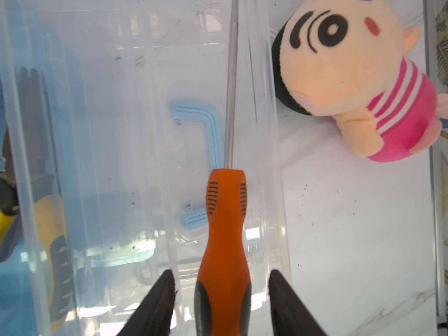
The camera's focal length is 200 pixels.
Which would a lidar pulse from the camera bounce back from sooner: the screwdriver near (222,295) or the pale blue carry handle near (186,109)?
the screwdriver
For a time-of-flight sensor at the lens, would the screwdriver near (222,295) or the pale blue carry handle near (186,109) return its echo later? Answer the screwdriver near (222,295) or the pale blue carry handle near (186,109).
the pale blue carry handle
